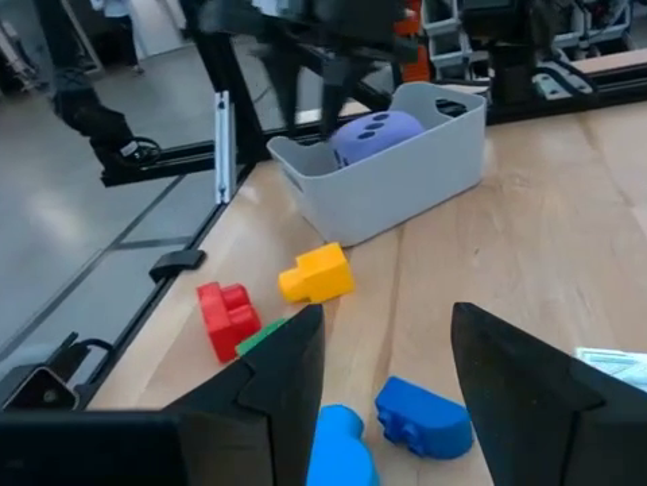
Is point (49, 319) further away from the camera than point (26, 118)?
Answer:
no
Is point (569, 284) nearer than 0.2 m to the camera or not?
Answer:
no
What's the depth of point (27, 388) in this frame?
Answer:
0.30 m
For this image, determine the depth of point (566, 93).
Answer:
0.50 m
